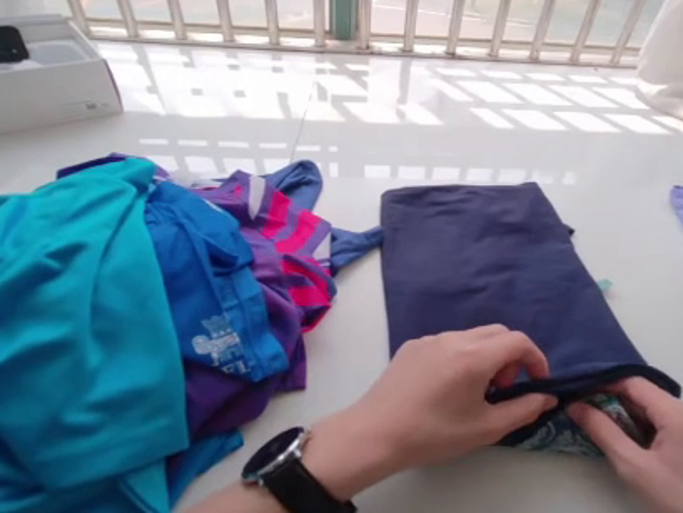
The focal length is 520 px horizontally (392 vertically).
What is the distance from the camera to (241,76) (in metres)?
1.211

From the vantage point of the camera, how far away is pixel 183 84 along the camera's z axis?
124.1cm

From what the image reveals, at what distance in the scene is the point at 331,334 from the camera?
46.8 cm

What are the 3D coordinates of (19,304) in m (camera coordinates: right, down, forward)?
(-0.191, 0.033, 0.370)

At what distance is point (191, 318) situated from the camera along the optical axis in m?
0.390

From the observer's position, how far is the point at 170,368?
37.6cm

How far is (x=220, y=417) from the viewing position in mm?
391

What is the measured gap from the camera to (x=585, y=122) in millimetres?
858

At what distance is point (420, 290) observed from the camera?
46.9cm

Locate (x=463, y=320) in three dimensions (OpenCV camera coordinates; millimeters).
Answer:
(102, 67, 440)

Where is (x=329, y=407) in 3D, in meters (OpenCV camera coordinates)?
(-0.003, 0.135, 0.413)

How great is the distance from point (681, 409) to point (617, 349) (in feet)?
0.341

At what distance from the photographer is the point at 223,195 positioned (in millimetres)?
523
